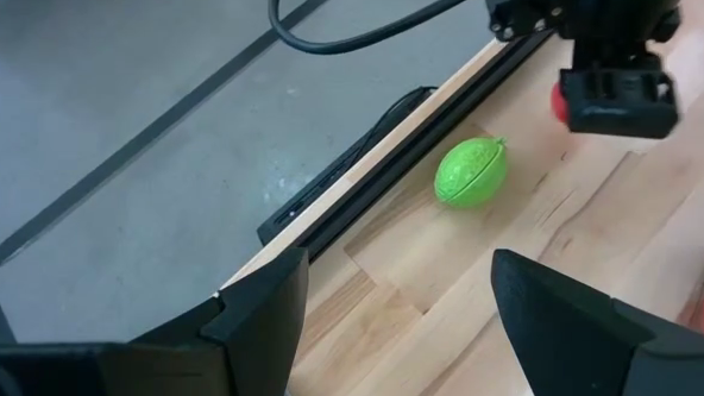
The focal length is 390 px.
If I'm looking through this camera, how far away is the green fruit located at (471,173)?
about 0.296 metres

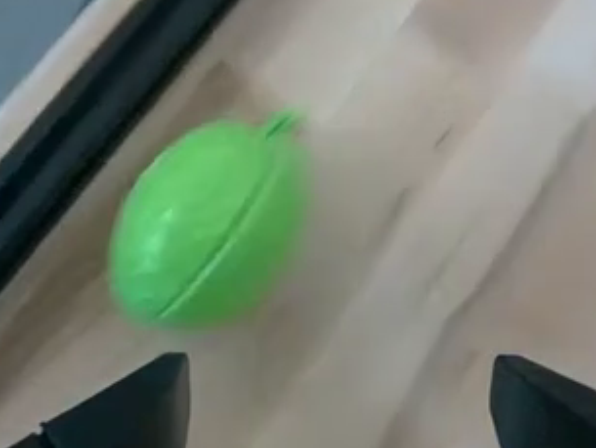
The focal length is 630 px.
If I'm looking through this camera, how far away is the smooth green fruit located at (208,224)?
about 0.174 metres

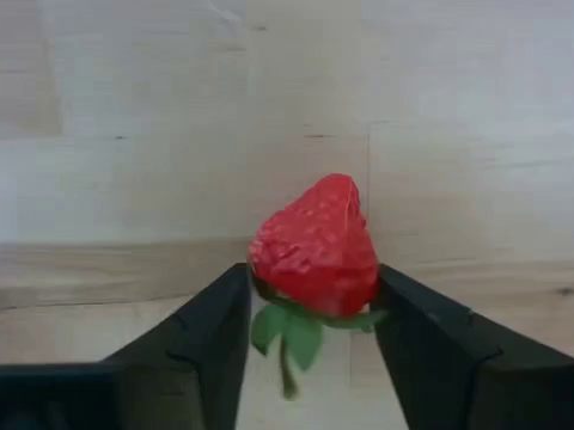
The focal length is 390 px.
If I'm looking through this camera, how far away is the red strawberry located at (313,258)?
about 0.094 metres

